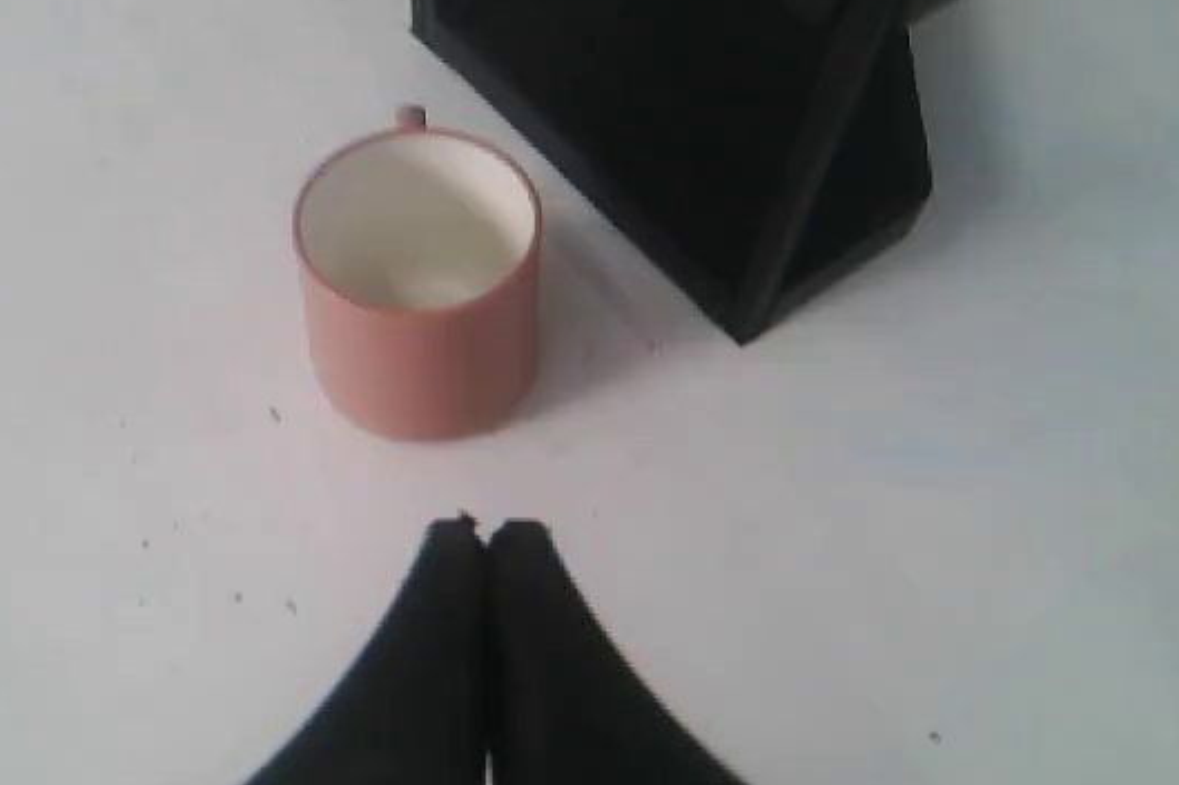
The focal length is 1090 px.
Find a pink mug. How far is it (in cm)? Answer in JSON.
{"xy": [417, 228], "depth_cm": 41.0}
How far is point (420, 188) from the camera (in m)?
0.394
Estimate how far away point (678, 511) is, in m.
0.387
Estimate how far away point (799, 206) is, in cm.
37.5
